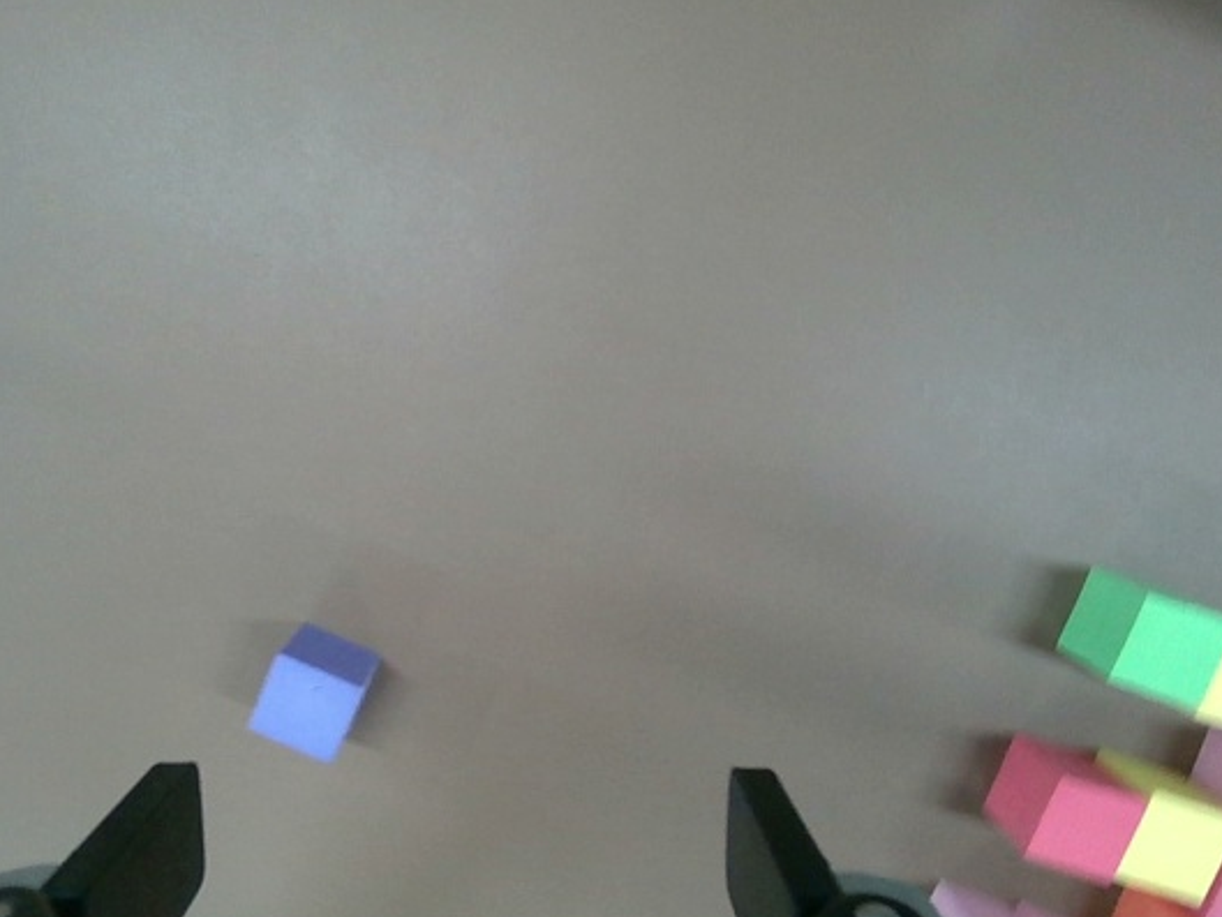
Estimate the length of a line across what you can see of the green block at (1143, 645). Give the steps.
True span ~ 6.2 cm
Endpoints: (1128, 687), (1162, 594)
Apparent span = sqrt((1162 - 1128)**2 + (687 - 594)**2) = 99 px
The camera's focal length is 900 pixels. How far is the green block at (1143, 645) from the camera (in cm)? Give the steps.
Distance = focal length * true span / apparent span = 900 * 6.2 / 99 = 56.4 cm
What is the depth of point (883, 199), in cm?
57.6
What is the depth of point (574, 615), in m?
0.630
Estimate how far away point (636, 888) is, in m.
0.661
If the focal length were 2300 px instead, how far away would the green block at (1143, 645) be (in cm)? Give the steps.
Distance = focal length * true span / apparent span = 2300 * 6.2 / 99 = 144.0 cm
